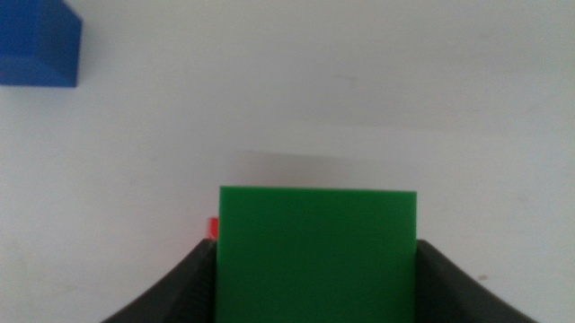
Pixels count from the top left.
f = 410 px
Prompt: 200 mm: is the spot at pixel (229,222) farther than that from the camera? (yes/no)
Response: no

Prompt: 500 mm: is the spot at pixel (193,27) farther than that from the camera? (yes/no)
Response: no

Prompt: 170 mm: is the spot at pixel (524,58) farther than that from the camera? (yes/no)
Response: yes

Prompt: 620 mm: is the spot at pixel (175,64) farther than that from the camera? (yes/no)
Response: no

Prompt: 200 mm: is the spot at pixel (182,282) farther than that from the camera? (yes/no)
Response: no

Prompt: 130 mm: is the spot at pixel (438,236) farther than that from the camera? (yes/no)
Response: yes

